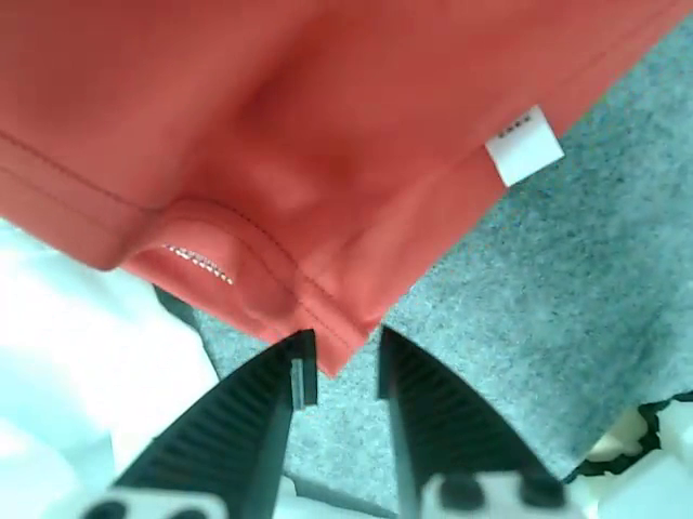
| camera range to the point at 484,43 | 4.9 in |
| distance camera to the point at 537,127 | 4.8 in |
| the point at 426,102 z distance from camera | 5.2 in |
| closest between the point at 422,88 and the point at 465,396 | The point at 465,396 |
| the point at 91,348 depth from viewpoint | 5.2 in |
| lens-to-point at 504,25 distance | 4.9 in |
| est. distance the point at 504,25 to the point at 426,102 | 1.0 in |
